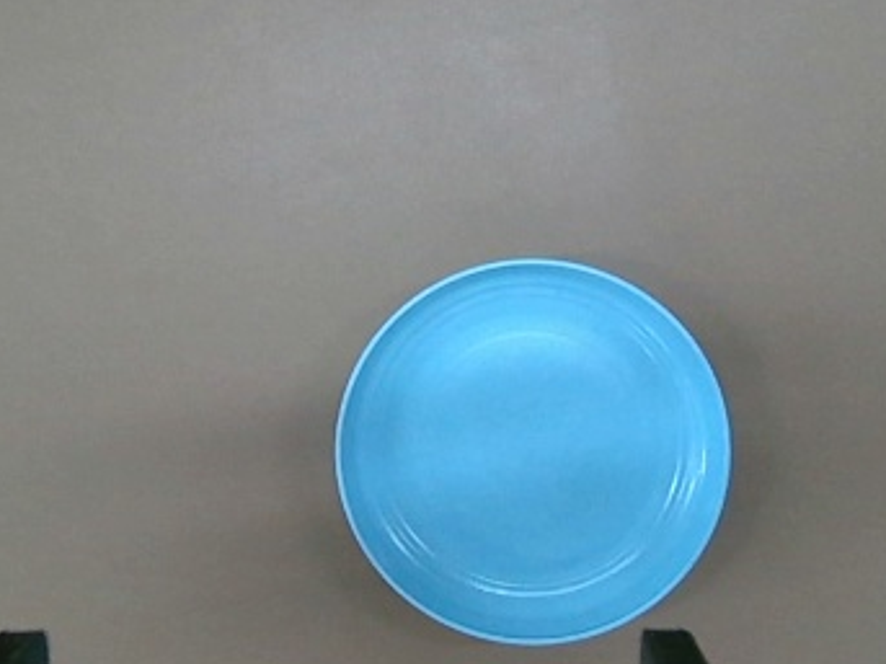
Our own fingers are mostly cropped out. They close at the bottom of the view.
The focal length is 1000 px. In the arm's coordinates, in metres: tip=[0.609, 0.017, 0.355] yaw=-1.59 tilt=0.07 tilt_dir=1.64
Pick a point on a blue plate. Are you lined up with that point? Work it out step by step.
Blue plate: at (533, 450)
Spot straight below the gripper: (438, 330)
Offset right in the image: about 0.048 m
Offset up in the image: about -0.064 m
Image right, in the arm's axes = (cos(yaw), sin(yaw)) = (cos(-1.59), sin(-1.59)) = (-0.019, -1.000)
Image up, in the arm's axes = (-sin(yaw), cos(yaw)) = (1.000, -0.019)
Move = offset right * image right + offset up * image up = 0.048 * (-0.019, -1.000) + (-0.064) * (1.000, -0.019) = (-0.065, -0.047) m
Goal = tip + move = (0.609, 0.017) + (-0.065, -0.047) = (0.544, -0.030) m
Distance to move = sqrt((-0.065)^2 + (-0.047)^2) = 0.080 m
Lined up (within 0.02 m)? 0.080 >= 0.02, so no
